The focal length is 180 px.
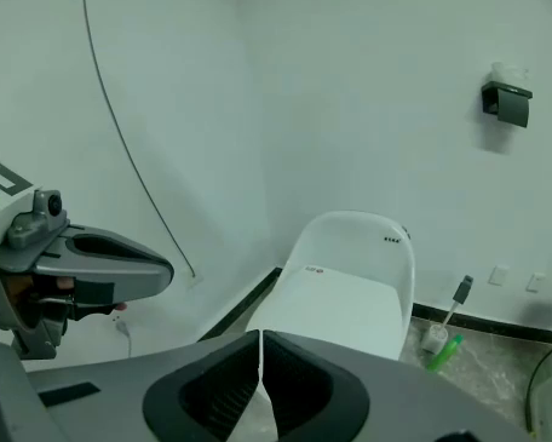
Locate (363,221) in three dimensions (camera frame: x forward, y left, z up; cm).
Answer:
(56.7, -28.4, 0.4)

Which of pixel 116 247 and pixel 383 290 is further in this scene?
pixel 383 290

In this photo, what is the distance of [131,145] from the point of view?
471 mm

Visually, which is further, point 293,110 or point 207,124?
point 293,110

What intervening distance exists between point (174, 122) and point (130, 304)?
0.673m

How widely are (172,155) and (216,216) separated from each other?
1.019 feet

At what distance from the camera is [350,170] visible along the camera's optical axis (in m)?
0.813

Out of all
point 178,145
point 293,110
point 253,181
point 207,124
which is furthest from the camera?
point 253,181

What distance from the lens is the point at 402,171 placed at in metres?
0.700

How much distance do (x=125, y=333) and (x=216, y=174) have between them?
726 mm

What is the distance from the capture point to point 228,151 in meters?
0.818

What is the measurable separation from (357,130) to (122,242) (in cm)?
88.2

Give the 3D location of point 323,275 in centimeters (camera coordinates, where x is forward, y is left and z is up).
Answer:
(56.4, -15.6, -17.3)

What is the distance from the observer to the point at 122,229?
18.38 inches

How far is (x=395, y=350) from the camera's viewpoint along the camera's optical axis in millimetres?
309

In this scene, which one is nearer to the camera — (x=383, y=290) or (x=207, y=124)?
(x=383, y=290)

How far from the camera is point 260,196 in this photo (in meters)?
1.044

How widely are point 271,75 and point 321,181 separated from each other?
59.2cm

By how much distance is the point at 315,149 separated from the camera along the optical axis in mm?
856

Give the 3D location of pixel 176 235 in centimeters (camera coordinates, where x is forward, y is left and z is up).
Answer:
(63.0, 37.5, -4.9)

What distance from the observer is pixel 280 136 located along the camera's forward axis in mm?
914

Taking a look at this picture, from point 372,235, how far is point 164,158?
2.449 ft

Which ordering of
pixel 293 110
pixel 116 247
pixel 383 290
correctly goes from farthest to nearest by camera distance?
pixel 293 110
pixel 383 290
pixel 116 247
